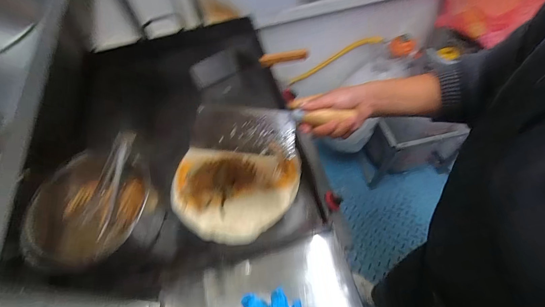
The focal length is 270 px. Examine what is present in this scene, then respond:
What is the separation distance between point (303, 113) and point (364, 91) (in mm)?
101

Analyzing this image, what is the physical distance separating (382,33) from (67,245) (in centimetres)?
121.9

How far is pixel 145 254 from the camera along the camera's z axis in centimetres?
47.8

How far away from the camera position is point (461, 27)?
96.1 centimetres

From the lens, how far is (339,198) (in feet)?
2.55

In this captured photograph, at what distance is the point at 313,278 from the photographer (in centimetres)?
45.7

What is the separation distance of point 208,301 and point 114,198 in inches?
9.70

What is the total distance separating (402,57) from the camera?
1086 millimetres

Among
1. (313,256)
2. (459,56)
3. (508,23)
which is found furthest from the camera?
(459,56)

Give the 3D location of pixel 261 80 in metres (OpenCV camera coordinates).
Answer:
(-0.032, -0.212, 0.775)

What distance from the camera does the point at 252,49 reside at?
92.4cm

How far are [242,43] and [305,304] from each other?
77.3cm

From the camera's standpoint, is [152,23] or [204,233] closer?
[204,233]

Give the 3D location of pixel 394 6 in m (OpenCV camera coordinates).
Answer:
(0.463, -0.556, 1.017)

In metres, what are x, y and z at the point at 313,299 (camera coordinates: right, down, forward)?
(0.066, 0.236, 0.436)

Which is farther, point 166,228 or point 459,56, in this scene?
point 459,56

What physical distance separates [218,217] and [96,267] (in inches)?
8.10

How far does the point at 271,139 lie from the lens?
408mm

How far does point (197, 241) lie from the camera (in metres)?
0.52

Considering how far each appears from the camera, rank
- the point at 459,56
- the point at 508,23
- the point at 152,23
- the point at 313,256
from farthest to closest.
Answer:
the point at 459,56 → the point at 508,23 → the point at 152,23 → the point at 313,256

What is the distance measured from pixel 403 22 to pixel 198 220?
1.10 meters

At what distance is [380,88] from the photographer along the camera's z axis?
421 mm

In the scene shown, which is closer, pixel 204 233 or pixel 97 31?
pixel 204 233
